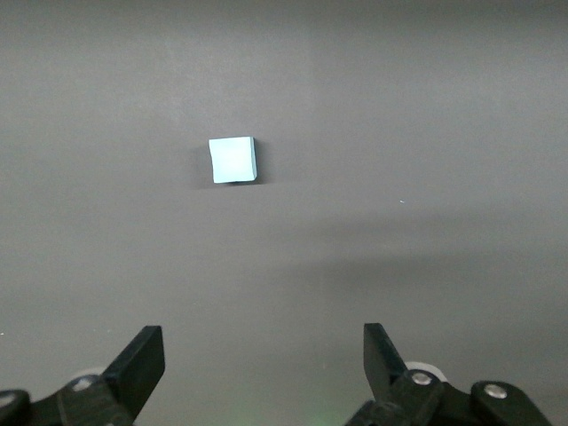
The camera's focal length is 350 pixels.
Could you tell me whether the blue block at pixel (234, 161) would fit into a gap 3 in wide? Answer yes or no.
Yes.

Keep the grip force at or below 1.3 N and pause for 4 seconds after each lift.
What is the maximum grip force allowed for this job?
The maximum grip force is 1.3 N.

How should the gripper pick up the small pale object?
Grip two opposite sides gently

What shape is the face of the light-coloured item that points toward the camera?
It is roughly square.

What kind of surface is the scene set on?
It is a plain, smooth grey surface.

